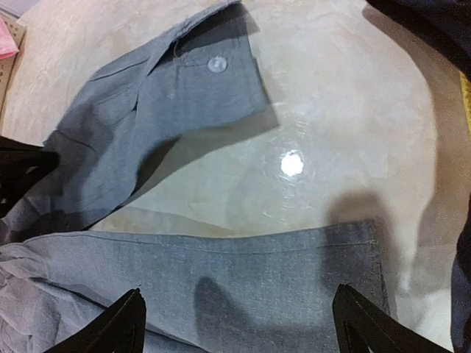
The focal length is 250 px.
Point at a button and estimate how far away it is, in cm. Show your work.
Pixel: (216, 65)
Endpoints: (207, 64), (227, 64)
Span in the image = 227 - 207 = 20 px
Physical span ~ 1.3 cm
Depth = focal length * physical span / span in the image = 250 * 1.3 / 20 = 16.2 cm
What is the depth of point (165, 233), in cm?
16.7
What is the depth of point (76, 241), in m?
0.171
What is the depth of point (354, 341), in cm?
7.5
